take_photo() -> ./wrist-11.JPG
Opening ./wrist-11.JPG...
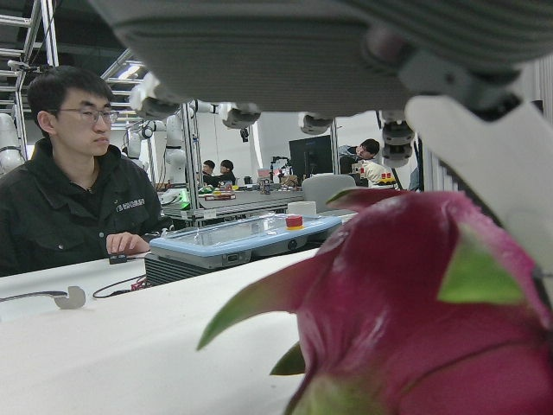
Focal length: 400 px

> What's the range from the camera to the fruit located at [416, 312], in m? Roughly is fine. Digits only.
0.10
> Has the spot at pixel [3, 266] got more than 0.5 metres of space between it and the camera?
Yes
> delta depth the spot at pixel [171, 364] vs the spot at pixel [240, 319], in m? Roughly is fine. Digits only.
0.13
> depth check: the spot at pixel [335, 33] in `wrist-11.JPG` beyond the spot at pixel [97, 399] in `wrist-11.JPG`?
No
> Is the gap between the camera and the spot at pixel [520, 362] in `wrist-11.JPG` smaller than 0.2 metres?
Yes
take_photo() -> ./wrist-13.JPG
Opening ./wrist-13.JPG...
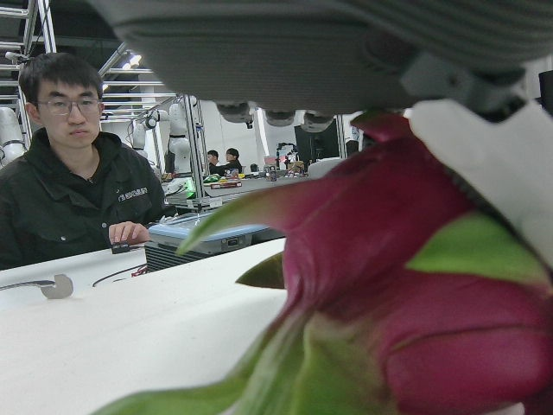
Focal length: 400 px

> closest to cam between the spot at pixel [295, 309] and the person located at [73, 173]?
spot at pixel [295, 309]
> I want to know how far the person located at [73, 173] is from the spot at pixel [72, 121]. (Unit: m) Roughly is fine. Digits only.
0.16
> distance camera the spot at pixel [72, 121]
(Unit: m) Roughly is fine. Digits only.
1.01
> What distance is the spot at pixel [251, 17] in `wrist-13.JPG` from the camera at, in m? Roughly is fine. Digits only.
0.07
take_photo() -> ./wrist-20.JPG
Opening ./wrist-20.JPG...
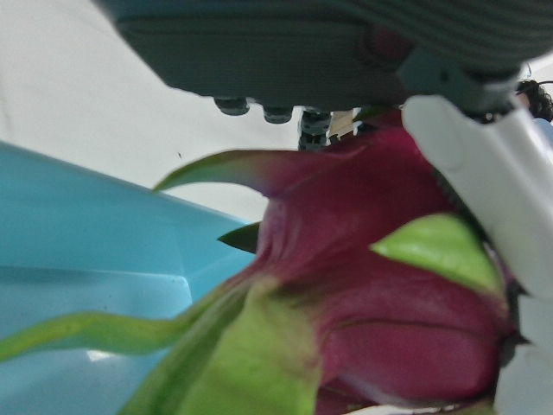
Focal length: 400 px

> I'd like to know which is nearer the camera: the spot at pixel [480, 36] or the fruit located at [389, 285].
spot at pixel [480, 36]
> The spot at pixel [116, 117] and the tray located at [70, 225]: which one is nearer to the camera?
tray located at [70, 225]
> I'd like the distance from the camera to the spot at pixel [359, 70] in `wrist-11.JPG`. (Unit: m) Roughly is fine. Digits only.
0.09
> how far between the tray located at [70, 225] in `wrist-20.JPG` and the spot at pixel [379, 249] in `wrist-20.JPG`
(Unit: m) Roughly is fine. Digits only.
0.19
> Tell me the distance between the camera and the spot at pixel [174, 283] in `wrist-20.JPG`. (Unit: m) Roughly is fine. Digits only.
0.36
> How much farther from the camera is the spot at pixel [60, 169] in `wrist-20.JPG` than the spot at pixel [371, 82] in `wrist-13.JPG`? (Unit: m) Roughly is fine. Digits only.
0.08
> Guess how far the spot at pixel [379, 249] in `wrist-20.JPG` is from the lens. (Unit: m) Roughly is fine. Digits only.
0.09
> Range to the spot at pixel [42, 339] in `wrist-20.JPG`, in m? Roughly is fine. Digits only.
0.23
